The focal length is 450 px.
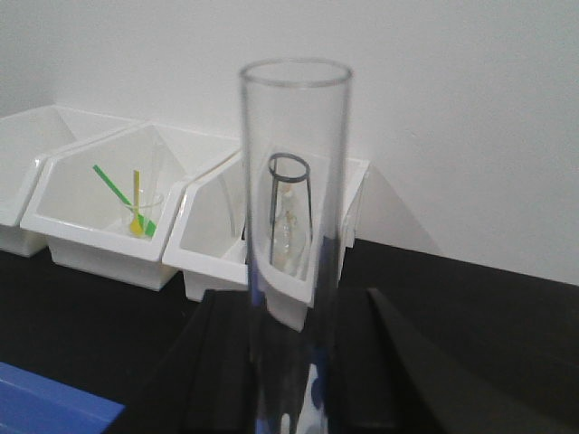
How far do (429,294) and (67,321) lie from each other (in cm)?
37.0

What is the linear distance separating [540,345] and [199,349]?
1.481 ft

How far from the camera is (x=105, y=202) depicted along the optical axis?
54.4cm

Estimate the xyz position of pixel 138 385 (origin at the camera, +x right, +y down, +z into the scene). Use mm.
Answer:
(-115, 141, 351)

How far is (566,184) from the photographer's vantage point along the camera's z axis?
0.51 meters

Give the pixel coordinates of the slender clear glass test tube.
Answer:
(294,227)

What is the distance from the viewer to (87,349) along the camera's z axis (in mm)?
381

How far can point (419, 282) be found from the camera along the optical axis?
0.52 m

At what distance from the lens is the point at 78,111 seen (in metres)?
0.65

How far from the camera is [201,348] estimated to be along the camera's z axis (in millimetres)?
91

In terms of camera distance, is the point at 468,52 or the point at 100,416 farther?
the point at 468,52

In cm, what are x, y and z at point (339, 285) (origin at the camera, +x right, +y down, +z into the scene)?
(5.9, 9.1, 50.4)

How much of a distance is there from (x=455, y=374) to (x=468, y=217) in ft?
1.69

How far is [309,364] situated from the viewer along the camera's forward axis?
93 mm

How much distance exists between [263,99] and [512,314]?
483mm

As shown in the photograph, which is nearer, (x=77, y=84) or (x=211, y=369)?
(x=211, y=369)

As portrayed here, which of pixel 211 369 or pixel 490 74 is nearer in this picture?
pixel 211 369

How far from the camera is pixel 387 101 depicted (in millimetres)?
529
